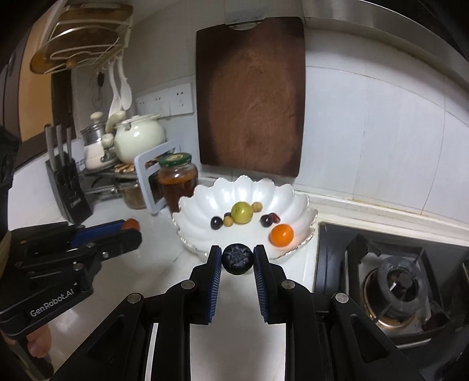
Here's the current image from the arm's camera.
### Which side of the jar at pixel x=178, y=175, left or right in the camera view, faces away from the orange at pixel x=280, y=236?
left

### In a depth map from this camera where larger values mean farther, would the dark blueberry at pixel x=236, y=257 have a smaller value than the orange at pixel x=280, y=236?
yes

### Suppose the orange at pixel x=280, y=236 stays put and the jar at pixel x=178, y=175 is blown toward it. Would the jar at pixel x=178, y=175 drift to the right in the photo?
yes

